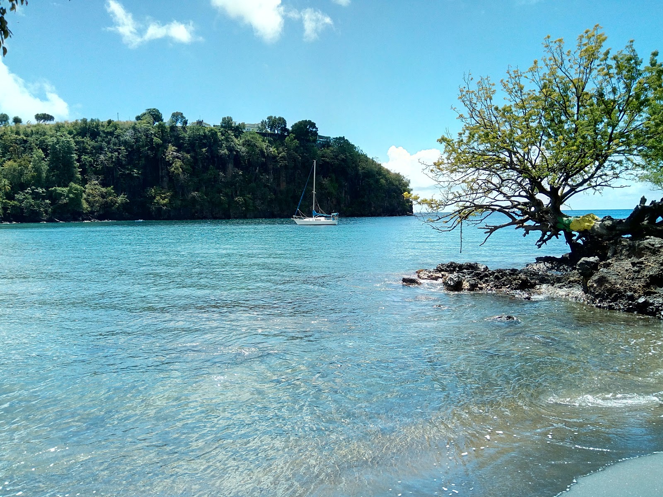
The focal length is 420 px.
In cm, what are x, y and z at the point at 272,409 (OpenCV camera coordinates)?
(-87, 237, 615)

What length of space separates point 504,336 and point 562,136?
34.1ft

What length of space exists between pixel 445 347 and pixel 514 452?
4000 mm

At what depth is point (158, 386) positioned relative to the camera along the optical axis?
6.94m

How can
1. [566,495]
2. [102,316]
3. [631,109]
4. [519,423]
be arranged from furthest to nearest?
[631,109] → [102,316] → [519,423] → [566,495]

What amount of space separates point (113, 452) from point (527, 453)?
4887 mm

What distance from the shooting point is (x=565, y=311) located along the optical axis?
39.4 ft

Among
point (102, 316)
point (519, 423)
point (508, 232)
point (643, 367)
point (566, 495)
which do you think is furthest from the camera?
point (508, 232)

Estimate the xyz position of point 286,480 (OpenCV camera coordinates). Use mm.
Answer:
(-484, 2497, 4492)

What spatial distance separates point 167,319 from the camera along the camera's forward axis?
11625 millimetres

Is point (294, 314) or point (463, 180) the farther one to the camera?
point (463, 180)

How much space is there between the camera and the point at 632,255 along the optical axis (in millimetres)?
13648

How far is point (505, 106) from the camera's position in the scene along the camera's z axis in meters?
17.9

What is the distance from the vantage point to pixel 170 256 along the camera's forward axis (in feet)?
95.6

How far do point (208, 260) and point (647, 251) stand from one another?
22493 mm

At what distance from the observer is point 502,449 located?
4.92 m

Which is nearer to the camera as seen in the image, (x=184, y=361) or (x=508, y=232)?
(x=184, y=361)

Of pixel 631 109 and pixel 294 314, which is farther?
pixel 631 109

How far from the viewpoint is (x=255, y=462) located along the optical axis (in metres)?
4.82

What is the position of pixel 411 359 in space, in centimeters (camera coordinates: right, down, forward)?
(157, 216, 814)

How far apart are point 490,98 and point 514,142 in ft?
8.43

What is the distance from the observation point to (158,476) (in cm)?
455

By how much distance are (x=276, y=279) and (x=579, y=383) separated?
13.7 m
